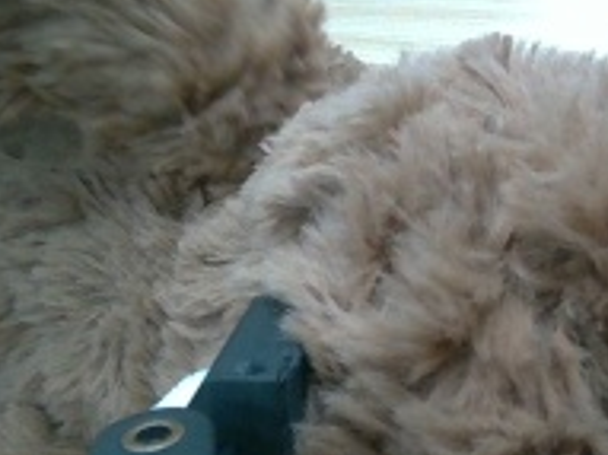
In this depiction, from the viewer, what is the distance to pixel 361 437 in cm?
7.5

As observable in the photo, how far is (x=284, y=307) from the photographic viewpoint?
8.8 centimetres

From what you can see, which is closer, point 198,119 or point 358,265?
point 358,265

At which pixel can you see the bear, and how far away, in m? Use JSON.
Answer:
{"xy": [530, 287], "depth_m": 0.074}

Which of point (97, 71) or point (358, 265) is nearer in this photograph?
point (358, 265)

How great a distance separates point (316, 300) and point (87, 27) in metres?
0.084

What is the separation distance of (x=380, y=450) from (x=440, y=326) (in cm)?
1.5

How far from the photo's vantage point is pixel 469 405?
7.1 centimetres

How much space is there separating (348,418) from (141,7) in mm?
97

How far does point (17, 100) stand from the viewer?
15.0 cm

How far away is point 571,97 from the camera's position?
0.276 feet

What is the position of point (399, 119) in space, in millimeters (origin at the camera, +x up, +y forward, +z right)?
(14, 94, 13)

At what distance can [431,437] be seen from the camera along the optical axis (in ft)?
0.230

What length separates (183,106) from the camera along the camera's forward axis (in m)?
0.145

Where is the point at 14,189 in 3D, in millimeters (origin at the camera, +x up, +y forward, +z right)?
(8, 166, -61)

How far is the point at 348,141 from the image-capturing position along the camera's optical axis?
95 millimetres

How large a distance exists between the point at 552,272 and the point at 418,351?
17 millimetres
